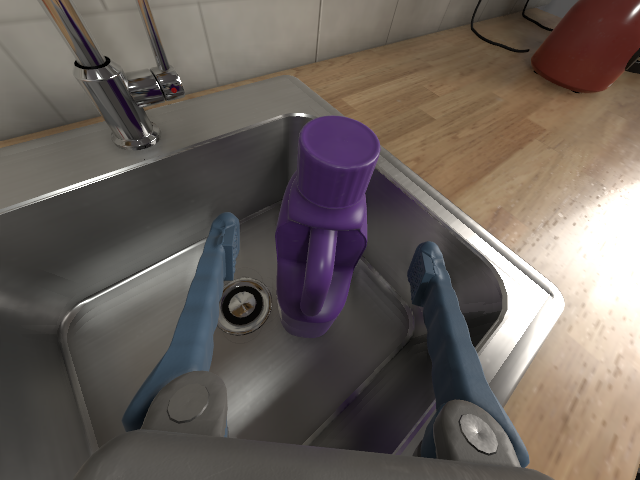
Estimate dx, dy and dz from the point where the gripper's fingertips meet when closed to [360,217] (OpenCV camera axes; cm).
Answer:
(2.9, -2.3, 2.5)

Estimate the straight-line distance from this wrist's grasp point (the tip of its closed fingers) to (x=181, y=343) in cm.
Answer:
11.5

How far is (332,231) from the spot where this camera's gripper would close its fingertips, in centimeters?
2.7

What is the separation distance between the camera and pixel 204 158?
32.6 cm

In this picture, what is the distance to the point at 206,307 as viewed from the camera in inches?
3.71

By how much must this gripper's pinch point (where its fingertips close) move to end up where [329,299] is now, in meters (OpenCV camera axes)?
(0.006, 0.063, 0.096)

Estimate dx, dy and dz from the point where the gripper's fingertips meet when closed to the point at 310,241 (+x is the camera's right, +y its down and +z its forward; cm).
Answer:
(-1.3, -0.3, 2.5)

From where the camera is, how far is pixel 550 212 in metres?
0.318

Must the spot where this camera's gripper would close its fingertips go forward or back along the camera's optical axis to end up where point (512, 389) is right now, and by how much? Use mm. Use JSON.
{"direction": "forward", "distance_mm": 22}

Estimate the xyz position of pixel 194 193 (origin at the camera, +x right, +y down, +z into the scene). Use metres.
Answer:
(-0.185, -0.068, 0.353)

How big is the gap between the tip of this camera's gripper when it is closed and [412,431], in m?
0.153

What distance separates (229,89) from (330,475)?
457 millimetres

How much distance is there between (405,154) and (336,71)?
0.786ft

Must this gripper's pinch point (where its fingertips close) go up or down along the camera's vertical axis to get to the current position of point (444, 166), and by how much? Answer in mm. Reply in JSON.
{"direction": "up", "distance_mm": 109}

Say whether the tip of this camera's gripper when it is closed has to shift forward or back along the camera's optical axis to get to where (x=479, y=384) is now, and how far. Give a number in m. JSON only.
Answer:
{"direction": "back", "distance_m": 0.096}

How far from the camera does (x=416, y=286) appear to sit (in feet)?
0.483

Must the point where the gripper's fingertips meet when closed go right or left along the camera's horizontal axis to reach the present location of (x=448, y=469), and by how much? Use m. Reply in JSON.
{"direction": "right", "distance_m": 0.021}

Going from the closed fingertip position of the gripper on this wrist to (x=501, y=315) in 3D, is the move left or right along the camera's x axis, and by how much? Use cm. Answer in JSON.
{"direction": "right", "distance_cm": 17.2}

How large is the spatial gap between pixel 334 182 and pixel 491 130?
40.3 centimetres

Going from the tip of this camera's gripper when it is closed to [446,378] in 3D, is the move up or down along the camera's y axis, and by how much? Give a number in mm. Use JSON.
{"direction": "down", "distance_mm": 47}
